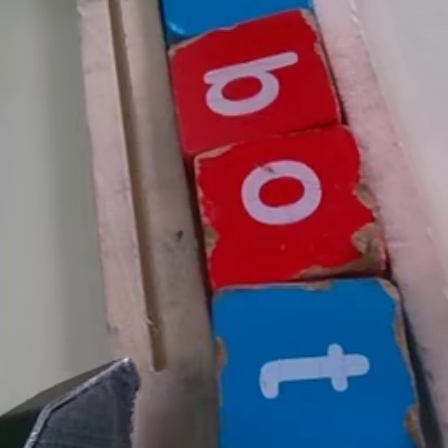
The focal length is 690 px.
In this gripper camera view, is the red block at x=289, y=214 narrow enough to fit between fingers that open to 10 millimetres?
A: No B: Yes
A
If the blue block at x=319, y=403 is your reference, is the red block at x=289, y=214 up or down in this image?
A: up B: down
A
